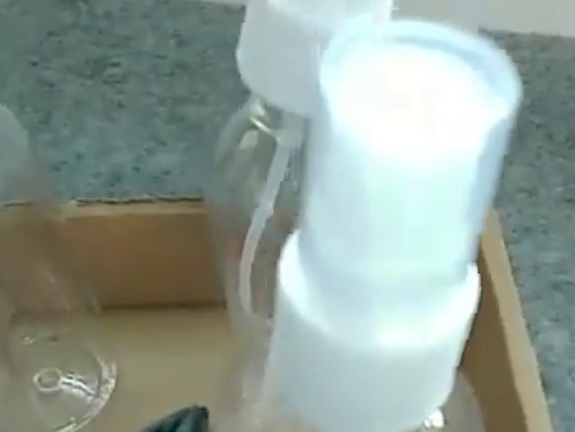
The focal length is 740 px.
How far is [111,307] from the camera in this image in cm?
23.1

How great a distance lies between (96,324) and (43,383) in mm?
24

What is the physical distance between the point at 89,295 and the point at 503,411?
124mm

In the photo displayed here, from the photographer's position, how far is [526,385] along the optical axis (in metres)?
0.162

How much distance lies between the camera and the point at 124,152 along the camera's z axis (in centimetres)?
29.3

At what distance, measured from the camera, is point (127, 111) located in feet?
1.022

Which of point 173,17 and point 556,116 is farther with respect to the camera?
point 173,17

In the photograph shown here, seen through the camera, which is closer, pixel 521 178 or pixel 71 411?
pixel 71 411

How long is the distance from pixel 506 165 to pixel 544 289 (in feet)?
0.195

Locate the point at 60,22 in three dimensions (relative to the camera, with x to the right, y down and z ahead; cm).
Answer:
(-10.8, -9.1, 36.5)

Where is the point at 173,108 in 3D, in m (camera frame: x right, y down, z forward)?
(-0.047, -0.044, 0.312)

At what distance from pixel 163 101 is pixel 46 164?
5.6 centimetres

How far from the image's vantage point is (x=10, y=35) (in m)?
0.357

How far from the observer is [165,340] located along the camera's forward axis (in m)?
0.223

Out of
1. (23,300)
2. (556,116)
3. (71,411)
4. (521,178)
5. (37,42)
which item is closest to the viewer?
(23,300)

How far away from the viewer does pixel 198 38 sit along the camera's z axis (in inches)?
13.75

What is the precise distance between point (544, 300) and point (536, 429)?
0.083m

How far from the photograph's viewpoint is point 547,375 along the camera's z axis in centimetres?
21.1

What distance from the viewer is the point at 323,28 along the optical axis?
0.378 ft

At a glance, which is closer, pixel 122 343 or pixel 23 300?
pixel 23 300

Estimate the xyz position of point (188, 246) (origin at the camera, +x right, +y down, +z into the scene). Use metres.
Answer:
(-0.029, 0.009, 0.215)

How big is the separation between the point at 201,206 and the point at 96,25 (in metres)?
0.186

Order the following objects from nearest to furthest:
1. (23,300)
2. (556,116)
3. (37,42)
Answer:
(23,300) < (556,116) < (37,42)
